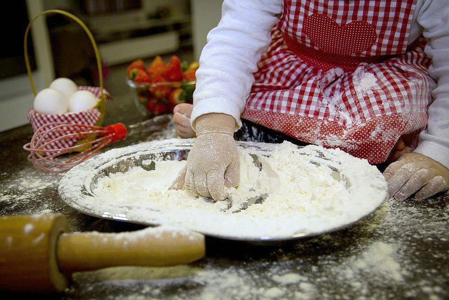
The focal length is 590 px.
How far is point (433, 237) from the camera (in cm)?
70.9
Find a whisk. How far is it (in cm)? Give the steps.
Pixel: (73, 132)
Edges: (28, 154), (170, 119)
Span in the image = √((170 − 28)² + (154 − 119)²) = 146 px
Real span ≈ 24.8 cm
Depth = focal length × real span / span in the image = 590 × 24.8 / 146 = 100.2 cm
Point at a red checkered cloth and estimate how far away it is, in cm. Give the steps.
Pixel: (67, 118)
Edges: (34, 131), (111, 99)
Span in the image = √((111 − 34)² + (131 − 99)²) = 83 px
Real span ≈ 14.1 cm
Depth = focal length × real span / span in the image = 590 × 14.1 / 83 = 100.2 cm
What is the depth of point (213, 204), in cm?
78.3
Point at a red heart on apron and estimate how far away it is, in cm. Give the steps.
Pixel: (339, 35)
Edges: (304, 28), (375, 40)
Span in the image = √((375 − 304)² + (40 − 28)²) = 72 px
Real span ≈ 10.6 cm
Depth = focal length × real span / span in the image = 590 × 10.6 / 72 = 86.9 cm
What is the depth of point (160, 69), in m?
1.196
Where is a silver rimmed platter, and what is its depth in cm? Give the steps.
Pixel: (224, 222)
Edges: (58, 188), (381, 204)
Span in the image = √((381 − 58)² + (204 − 188)²) = 323 px
Real span ≈ 37.8 cm
Depth = focal length × real span / span in the image = 590 × 37.8 / 323 = 69.0 cm
